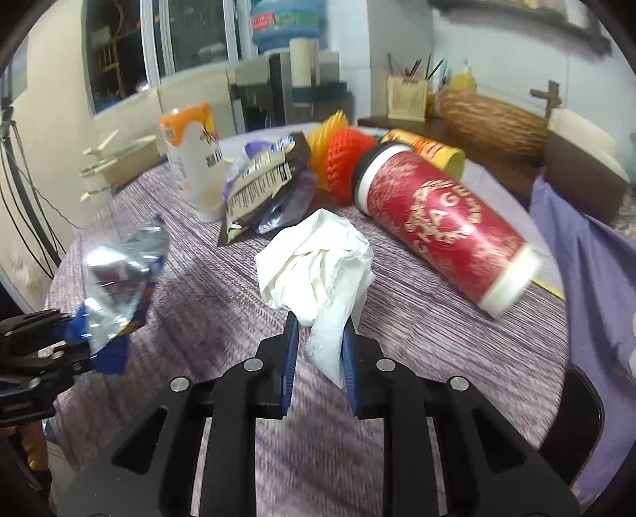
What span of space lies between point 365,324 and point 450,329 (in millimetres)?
67

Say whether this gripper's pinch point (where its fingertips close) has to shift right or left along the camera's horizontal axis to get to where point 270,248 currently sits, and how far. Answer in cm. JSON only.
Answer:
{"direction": "left", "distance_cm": 3.0}

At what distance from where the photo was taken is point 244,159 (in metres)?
0.314

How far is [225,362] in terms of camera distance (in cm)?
15.2

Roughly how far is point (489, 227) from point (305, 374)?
0.534 feet

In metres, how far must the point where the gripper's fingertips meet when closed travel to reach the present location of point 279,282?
0.032

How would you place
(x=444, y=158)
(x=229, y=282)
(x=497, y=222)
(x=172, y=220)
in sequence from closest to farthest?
(x=497, y=222)
(x=229, y=282)
(x=444, y=158)
(x=172, y=220)

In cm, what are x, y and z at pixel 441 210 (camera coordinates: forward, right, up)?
(16.5, 9.1, 3.5)

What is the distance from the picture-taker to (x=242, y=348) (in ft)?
0.526

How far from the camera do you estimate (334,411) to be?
12.7 cm

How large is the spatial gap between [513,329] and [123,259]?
0.281 meters

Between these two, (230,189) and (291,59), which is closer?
(230,189)

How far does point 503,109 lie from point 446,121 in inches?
8.00

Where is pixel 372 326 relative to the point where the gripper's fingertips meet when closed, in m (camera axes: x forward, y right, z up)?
(0.040, 0.037, -0.013)

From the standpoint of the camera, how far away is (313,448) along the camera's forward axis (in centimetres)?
10.9

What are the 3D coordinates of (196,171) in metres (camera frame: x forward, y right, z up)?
(0.222, -0.128, 0.089)

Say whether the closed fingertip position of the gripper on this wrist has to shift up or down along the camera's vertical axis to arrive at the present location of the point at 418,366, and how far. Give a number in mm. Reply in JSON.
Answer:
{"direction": "down", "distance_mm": 37}

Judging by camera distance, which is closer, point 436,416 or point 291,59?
point 436,416

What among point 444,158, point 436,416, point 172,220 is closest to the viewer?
point 436,416

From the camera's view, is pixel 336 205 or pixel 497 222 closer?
pixel 497 222

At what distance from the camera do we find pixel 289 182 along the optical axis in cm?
22.1

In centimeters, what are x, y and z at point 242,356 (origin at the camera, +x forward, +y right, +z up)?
(15.6, -5.4, -7.0)

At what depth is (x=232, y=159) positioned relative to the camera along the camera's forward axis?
44.1cm

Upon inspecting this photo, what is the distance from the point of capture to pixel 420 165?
18.6 cm

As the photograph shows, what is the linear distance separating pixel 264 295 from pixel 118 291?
0.087m

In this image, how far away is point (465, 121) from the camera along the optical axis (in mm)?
463

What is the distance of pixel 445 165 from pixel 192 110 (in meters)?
0.287
